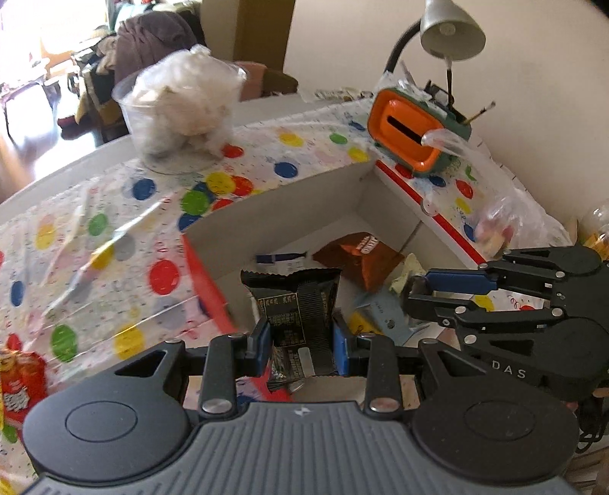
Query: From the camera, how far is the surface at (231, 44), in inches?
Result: ~67.9 in
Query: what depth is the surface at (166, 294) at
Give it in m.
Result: ~0.326 m
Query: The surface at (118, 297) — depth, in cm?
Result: ~30.8 cm
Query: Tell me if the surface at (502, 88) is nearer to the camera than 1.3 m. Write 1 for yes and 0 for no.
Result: 1
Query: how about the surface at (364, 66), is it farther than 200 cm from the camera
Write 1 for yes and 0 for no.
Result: 0
